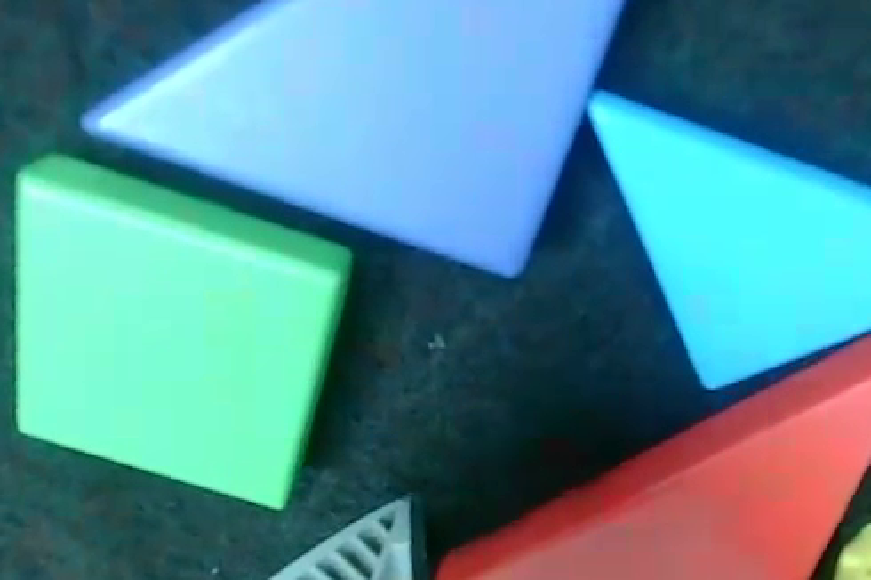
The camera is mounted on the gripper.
Query: In the camera view, does sliding the large lavender triangle seen at 397,107 toward the green square mean moving it left or right?
Result: left
Query: If the blue triangle seen at 770,249 and the green square traded places in a tray, with the green square moving to where the blue triangle seen at 770,249 is, which way in the image would the green square move, right or left?
Result: right
Query: Which of the image's two halves, right or left, should you print if you want the blue triangle seen at 770,249 in the print?
Result: right
